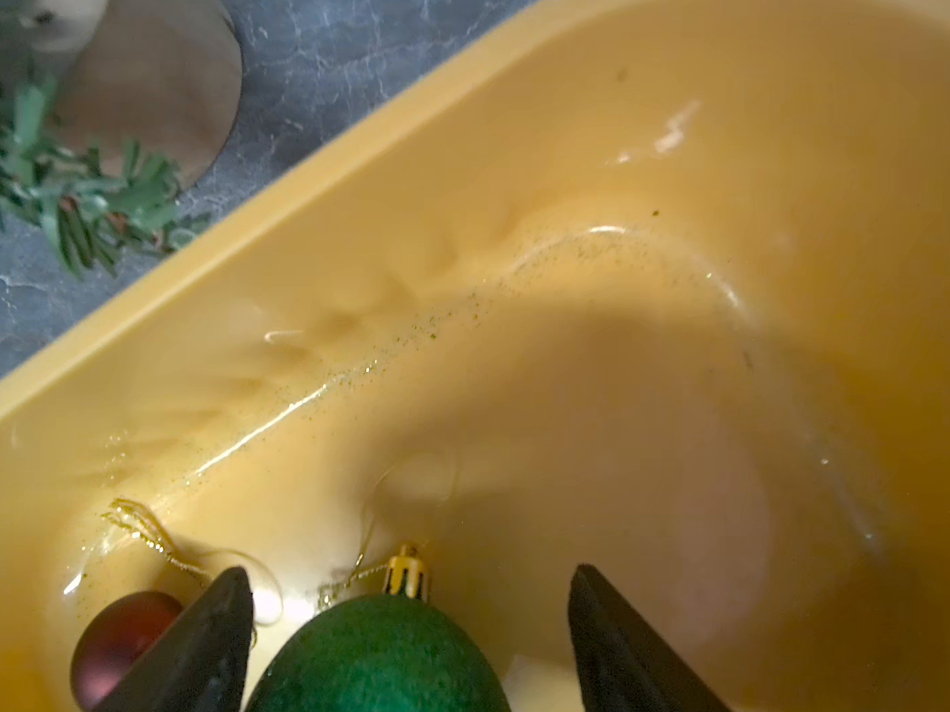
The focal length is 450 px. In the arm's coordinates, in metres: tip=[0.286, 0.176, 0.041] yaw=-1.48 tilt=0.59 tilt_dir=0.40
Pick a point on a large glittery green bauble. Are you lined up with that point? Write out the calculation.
Large glittery green bauble: pixel (380, 685)
Spot straight below the gripper: (417, 604)
Gap right in the picture ≈ -0.001 m
Gap up in the picture ≈ -0.002 m
Picture right, in the arm's axes = (cos(yaw), sin(yaw)) = (cos(-1.48), sin(-1.48)) = (0.091, -0.996)
Picture up, in the arm's axes = (-sin(yaw), cos(yaw)) = (0.996, 0.091)
Move = gap right × picture right + gap up × picture up = -0.001 × (0.091, -0.996) + (-0.002) × (0.996, 0.091) = (-0.002, 0.001) m
Goal = tip + move = (0.286, 0.176) + (-0.002, 0.001) = (0.284, 0.177) m
Distance to move = √((-0.002)² + 0.001²) = 0.002 m
Lined up (within 0.02 m)? 0.002 < 0.02, so yes
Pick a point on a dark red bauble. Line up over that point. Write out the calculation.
Dark red bauble: pixel (128, 625)
Spot straight below the gripper: (417, 604)
Gap right in the picture ≈ -0.079 m
Gap up in the picture ≈ -0.015 m
Picture right, in the arm's axes = (cos(yaw), sin(yaw)) = (cos(-1.48), sin(-1.48)) = (0.091, -0.996)
Picture up, in the arm's axes = (-sin(yaw), cos(yaw)) = (0.996, 0.091)
Move = gap right × picture right + gap up × picture up = -0.079 × (0.091, -0.996) + (-0.015) × (0.996, 0.091) = (-0.022, 0.077) m
Goal = tip + move = (0.286, 0.176) + (-0.022, 0.077) = (0.264, 0.253) m
Distance to move = √((-0.022)² + 0.077²) = 0.080 m
Already lined up (within 0.02 m)? 0.080 ≥ 0.02, so no
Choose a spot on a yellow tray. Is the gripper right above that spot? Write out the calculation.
Yellow tray: pixel (651, 311)
Spot straight below the gripper: (417, 604)
Gap right in the picture ≈ 0.055 m
Gap up in the picture ≈ 0.061 m
Picture right, in the arm's axes = (cos(yaw), sin(yaw)) = (cos(-1.48), sin(-1.48)) = (0.091, -0.996)
Picture up, in the arm's axes = (-sin(yaw), cos(yaw)) = (0.996, 0.091)
Move = gap right × picture right + gap up × picture up = 0.055 × (0.091, -0.996) + 0.061 × (0.996, 0.091) = (0.066, -0.049) m
Goal = tip + move = (0.286, 0.176) + (0.066, -0.049) = (0.352, 0.127) m
Distance to move = √(0.066² + (-0.049)²) = 0.082 m
Lined up (within 0.02 m)? 0.082 ≥ 0.02, so no
